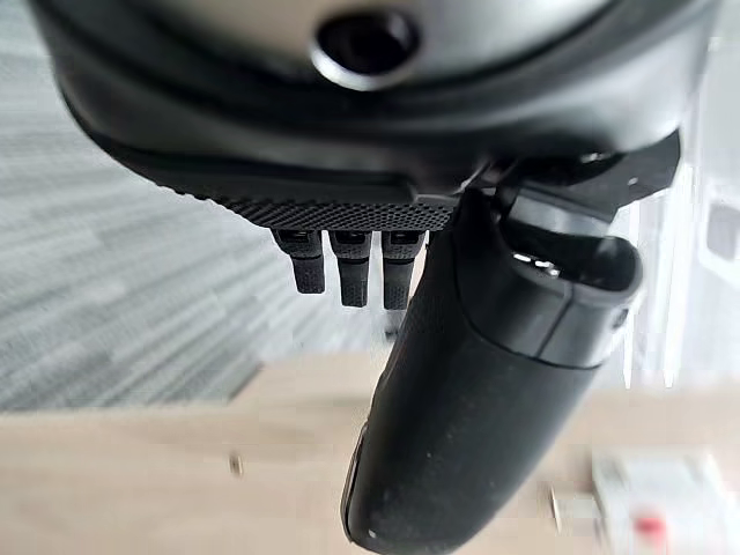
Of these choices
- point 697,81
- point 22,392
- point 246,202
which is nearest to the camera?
point 697,81

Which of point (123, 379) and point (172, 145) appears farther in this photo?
point (123, 379)

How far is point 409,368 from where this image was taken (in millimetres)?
67

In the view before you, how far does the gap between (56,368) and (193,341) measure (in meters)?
0.290

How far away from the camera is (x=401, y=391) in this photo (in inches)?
2.72

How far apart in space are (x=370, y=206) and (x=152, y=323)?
0.934m

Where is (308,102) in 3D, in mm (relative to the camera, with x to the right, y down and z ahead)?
(-10, -24, 45)

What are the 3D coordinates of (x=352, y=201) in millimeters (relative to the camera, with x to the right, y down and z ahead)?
(-6, -17, 65)

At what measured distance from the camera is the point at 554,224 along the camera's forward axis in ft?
0.184

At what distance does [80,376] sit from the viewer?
2.240 feet

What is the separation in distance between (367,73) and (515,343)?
0.043 m

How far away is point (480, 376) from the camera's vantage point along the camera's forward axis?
5.9cm

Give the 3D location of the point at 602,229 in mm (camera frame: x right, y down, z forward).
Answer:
(35, -10, 57)

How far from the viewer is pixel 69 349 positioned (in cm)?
67.4

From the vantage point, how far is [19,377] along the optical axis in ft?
1.951

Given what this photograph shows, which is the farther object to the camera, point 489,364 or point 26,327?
point 26,327

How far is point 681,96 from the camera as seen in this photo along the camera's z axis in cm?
4.5

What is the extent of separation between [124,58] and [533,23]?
0.156ft

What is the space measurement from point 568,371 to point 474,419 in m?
0.018

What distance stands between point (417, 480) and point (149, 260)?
0.977 m

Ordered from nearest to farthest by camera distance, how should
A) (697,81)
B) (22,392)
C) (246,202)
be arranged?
(697,81), (246,202), (22,392)

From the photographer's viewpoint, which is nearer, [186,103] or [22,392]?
[186,103]

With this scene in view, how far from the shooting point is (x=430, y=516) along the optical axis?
7.6 centimetres
